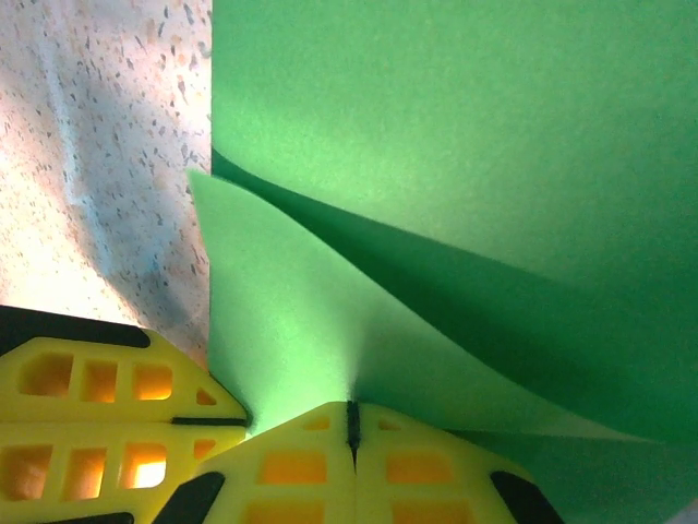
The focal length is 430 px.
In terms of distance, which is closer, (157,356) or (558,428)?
(558,428)

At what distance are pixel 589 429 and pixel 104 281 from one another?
163 mm

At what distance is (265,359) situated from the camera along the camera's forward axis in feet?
0.354

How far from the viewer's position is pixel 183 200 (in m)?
0.107

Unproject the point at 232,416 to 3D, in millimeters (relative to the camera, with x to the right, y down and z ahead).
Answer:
(-33, 42, 118)

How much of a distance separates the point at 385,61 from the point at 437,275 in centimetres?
3.3

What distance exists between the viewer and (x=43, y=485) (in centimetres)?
9.2

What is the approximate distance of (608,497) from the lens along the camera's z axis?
64 mm

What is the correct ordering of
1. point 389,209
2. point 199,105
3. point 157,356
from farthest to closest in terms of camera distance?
point 157,356
point 199,105
point 389,209

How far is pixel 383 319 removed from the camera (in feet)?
0.256

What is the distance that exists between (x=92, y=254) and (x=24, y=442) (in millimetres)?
88

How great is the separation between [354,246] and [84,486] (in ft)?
0.269

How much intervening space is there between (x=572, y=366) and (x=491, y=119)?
1.43 inches

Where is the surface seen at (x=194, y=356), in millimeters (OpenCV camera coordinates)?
(-50, 29, 135)

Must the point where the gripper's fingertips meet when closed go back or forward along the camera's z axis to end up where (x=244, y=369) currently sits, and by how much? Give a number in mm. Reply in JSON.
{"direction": "forward", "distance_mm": 23}

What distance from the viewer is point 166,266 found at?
126 mm

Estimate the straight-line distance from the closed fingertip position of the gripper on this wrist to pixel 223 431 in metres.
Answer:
0.043

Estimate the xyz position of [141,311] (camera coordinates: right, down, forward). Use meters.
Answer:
(-0.073, 0.016, 0.149)

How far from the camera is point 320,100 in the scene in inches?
2.80

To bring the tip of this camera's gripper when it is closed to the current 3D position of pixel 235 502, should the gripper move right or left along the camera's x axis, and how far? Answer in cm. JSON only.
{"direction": "left", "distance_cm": 1.7}

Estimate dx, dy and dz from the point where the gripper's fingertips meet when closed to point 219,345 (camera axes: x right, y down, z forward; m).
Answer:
(-0.038, -0.012, 0.027)

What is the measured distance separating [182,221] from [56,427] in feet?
0.180

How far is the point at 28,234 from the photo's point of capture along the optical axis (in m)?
0.201

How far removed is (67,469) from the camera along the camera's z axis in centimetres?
9.0

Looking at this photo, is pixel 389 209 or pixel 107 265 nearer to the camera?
pixel 389 209

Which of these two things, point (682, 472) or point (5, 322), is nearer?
point (682, 472)

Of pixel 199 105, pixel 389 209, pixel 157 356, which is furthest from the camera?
pixel 157 356
